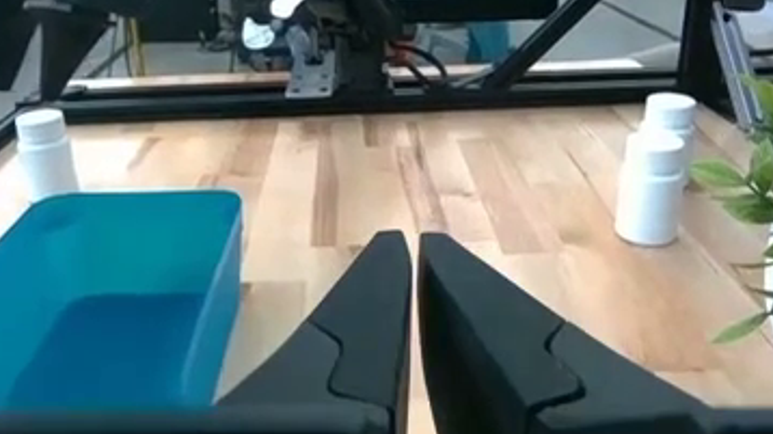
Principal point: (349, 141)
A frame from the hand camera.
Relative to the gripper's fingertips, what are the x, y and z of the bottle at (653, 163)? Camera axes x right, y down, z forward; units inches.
(7.9, -0.2, 14.7)

